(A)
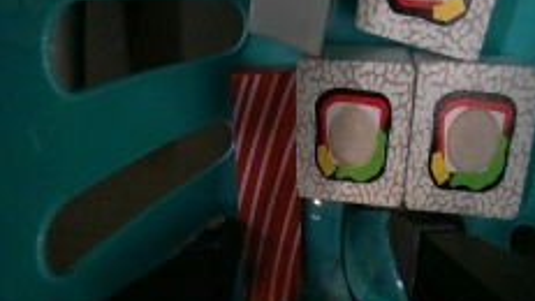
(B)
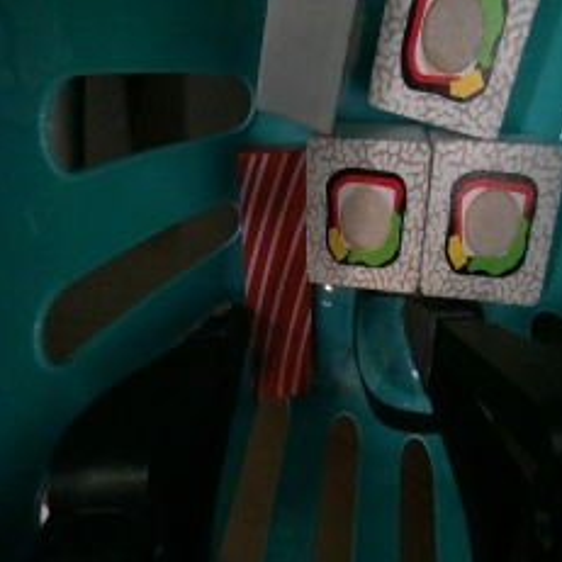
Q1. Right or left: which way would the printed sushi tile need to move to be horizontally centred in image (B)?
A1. left

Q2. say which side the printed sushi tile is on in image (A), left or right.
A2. right

